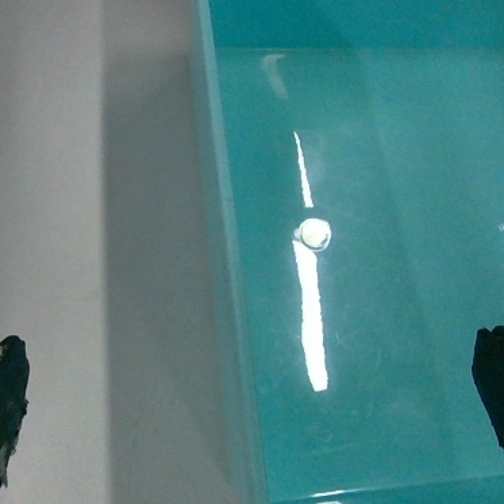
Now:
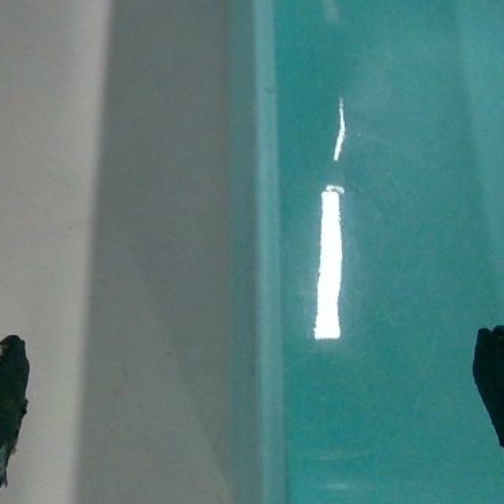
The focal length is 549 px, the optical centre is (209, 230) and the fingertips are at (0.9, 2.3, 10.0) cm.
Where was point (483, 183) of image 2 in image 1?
[403, 229]
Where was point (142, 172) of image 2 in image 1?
[140, 248]
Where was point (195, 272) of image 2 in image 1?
[189, 323]
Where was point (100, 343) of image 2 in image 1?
[123, 389]
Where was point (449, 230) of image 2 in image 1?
[381, 271]
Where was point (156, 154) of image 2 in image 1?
[149, 233]
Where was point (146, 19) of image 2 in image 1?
[131, 127]
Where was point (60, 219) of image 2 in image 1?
[78, 291]
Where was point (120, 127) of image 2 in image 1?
[119, 214]
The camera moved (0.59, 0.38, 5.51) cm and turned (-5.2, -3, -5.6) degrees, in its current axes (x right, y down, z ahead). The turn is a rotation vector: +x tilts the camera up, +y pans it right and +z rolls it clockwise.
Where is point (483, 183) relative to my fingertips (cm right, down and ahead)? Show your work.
In image 1: (403, 229)
Lens distortion: small
With the camera's turn undone = (403, 229) rotated by (5.2, 3, 5.6) degrees = (438, 199)
Parallax in x = 438 − 483 = -45 px
Pixels from centre = 438 − 209 = 229 px
Depth = (focal length × move right − pixels from centre × move ahead) / parallax = (549 × 0.59 − 229 × 5.51) / (-45) = (323.91 − 1261.79) / (-45) = -937.88 / (-45) = 20.8 cm
Right of the camera = (x − centre x) × depth / focal length = (483 − 209) × 20.8 / 549 = 10.4 cm
Down from the camera = (y − centre y) × depth / focal length = (183 − 230) × 20.8 / 549 = -1.8 cm
From the fingertips = (right, down, depth) − fingertips = (10.4, -1.8, 20.8) − (0.9, 2.3, 10.0) = (9.5, -4.1, 10.8) cm
Between the fingers? no
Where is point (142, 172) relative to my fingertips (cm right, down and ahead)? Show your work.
In image 1: (140, 248)
Lens distortion: small
With the camera's turn undone = (140, 248) rotated by (5.2, 3, 5.6) degrees = (170, 193)
Parallax in x = 170 − 142 = 28 px
Pixels from centre = 170 − 209 = -39 px
Depth = (focal length × move right − pixels from centre × move ahead) / parallax = (549 × 0.59 − (-39) × 5.51) / 28 = (323.91 − (-214.89)) / 28 = 538.8 / 28 = 19.2 cm
Right of the camera = (x − centre x) × depth / focal length = (142 − 209) × 19.2 / 549 = -2.3 cm
Down from the camera = (y − centre y) × depth / focal length = (172 − 230) × 19.2 / 549 = -2.0 cm
From the fingertips = (right, down, depth) − fingertips = (-2.3, -2.0, 19.2) − (0.9, 2.3, 10.0) = (-3.2, -4.3, 9.2) cm
Between the fingers? no
